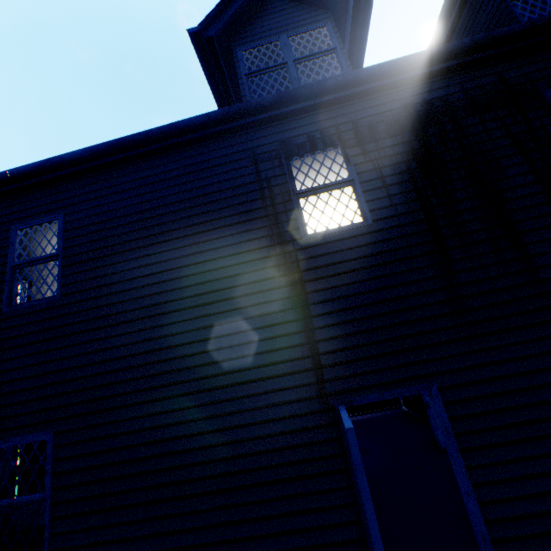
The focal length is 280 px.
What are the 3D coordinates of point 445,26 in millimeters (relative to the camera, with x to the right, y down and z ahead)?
(3575, -5241, 5793)

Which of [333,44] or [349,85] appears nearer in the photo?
[349,85]

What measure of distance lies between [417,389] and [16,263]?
21.4ft

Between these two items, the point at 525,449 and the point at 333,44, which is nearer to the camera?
the point at 525,449

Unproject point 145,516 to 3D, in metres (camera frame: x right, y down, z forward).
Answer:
(-1.61, 2.97, 3.39)

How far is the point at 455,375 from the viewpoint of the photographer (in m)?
3.33

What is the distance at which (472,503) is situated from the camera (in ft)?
9.72

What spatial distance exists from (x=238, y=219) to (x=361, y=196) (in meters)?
1.91

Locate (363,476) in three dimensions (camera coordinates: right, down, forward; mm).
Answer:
(721, 1643, 2252)

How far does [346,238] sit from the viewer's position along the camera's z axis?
4.01 meters

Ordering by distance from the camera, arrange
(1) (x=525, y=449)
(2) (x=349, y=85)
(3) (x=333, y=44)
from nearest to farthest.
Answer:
1. (1) (x=525, y=449)
2. (2) (x=349, y=85)
3. (3) (x=333, y=44)

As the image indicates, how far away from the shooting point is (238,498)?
3.30 meters

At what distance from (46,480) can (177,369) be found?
7.26 ft

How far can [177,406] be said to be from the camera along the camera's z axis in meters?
3.70

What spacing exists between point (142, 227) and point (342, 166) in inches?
173

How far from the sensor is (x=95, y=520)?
3.46m

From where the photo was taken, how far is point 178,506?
11.1ft

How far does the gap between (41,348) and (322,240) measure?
15.0 feet

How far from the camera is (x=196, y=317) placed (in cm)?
401

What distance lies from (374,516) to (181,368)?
9.01 ft

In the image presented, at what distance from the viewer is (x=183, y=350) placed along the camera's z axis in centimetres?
390

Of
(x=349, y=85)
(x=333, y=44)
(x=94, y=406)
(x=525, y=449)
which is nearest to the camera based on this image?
(x=525, y=449)

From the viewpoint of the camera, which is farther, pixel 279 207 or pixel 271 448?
pixel 279 207
